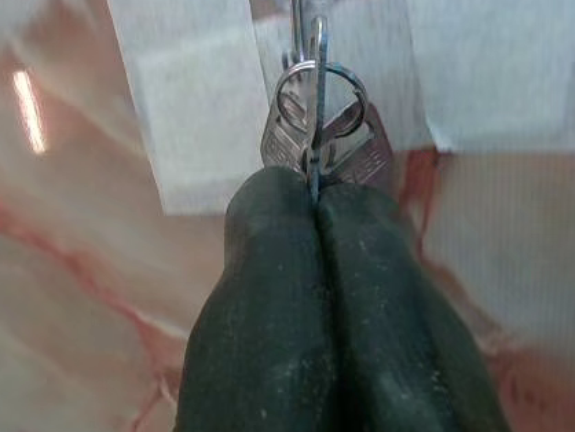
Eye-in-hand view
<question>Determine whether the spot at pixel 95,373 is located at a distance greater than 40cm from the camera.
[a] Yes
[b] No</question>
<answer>[b]</answer>
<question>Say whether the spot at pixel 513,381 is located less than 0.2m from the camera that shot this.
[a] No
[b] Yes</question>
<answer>[b]</answer>
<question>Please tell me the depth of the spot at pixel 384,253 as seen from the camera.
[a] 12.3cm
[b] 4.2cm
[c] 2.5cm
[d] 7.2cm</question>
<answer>[d]</answer>
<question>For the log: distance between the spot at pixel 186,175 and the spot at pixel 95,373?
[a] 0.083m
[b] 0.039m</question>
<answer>[a]</answer>
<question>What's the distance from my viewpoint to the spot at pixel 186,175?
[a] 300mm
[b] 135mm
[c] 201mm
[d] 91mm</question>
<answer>[b]</answer>
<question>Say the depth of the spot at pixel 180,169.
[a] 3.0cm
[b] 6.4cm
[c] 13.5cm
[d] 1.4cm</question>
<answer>[c]</answer>
